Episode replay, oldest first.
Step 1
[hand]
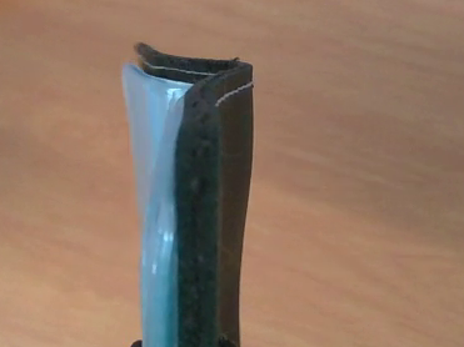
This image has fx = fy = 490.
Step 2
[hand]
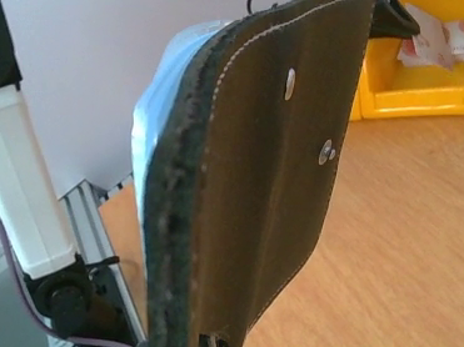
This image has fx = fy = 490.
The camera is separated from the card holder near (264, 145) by 10.8 cm.
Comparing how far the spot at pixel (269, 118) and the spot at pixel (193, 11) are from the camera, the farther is the spot at pixel (193, 11).
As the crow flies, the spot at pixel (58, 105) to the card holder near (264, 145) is 69.3 cm.
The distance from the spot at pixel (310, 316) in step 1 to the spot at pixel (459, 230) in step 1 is 12.1 cm.
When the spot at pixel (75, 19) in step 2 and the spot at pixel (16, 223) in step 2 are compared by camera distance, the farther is the spot at pixel (75, 19) in step 2.
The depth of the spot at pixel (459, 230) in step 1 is 35.9 cm.
